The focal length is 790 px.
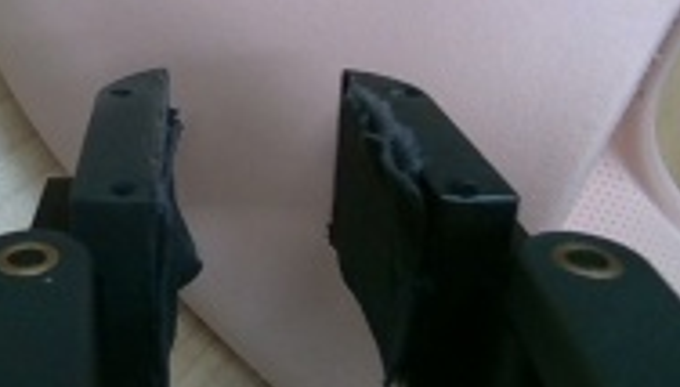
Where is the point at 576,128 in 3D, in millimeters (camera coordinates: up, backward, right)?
(9, -110, 30)

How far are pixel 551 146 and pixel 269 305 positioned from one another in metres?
0.055

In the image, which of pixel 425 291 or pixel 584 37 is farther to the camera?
pixel 584 37

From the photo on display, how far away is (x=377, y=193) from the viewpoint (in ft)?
0.291

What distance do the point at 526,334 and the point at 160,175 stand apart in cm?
3.8

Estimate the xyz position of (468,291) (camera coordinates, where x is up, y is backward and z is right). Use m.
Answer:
(-0.009, -0.083, 0.012)

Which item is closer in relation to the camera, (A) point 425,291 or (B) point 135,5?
(A) point 425,291

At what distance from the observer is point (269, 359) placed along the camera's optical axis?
0.482ft

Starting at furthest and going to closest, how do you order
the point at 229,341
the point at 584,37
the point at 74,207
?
the point at 229,341 → the point at 584,37 → the point at 74,207

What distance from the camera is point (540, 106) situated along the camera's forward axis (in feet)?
0.368

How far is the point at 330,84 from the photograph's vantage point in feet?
0.389

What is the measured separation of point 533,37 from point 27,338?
0.082 metres

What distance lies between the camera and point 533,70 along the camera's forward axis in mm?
114

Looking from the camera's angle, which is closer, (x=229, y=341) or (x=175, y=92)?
(x=175, y=92)

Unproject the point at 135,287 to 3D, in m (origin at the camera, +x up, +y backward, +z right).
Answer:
(-0.009, -0.076, -0.020)

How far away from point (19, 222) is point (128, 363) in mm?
77

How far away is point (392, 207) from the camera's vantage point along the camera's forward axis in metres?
0.085

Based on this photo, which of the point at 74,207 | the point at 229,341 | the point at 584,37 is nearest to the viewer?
the point at 74,207

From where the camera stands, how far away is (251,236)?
0.432ft

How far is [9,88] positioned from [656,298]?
0.402 feet

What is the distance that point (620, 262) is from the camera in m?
0.080

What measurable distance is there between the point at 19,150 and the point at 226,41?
0.055 meters

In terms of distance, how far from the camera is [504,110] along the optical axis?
0.371 ft
